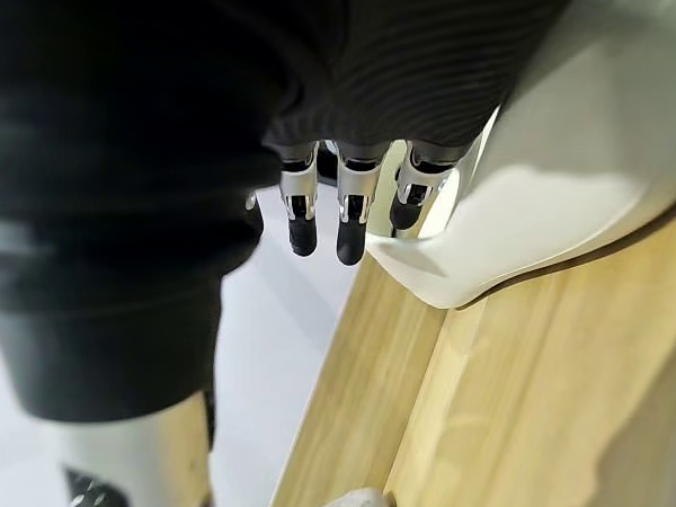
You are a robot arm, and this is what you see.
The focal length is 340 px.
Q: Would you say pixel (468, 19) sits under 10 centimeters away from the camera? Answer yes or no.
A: yes
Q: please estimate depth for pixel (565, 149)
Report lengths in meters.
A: approximately 0.087 meters
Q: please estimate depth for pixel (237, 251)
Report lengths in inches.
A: approximately 2.2 inches
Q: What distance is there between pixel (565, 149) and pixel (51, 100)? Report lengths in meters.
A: approximately 0.100 meters
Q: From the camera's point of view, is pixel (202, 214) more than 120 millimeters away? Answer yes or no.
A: no
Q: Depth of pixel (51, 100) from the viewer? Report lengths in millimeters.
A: approximately 36 millimeters
